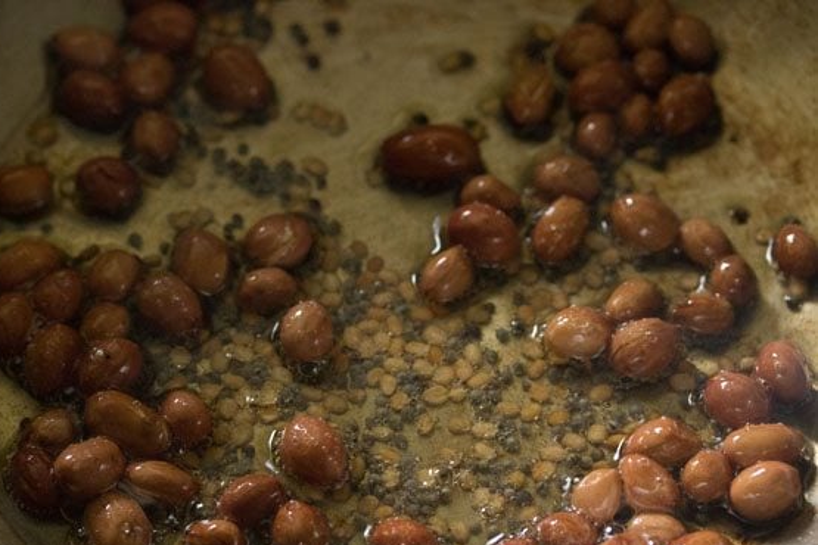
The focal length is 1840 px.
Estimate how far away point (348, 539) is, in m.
0.264
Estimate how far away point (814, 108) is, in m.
0.289
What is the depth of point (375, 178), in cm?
29.4
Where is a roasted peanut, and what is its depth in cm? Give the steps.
Pixel: (431, 156)
Edge pixels: (382, 159), (478, 153)
Span in pixels = √((478 - 382)² + (159 - 153)²) = 96 px
Real span ≈ 1.5 cm
Distance = focal length · real span / span in pixels = 1840 · 1.5 / 96 = 28.8 cm
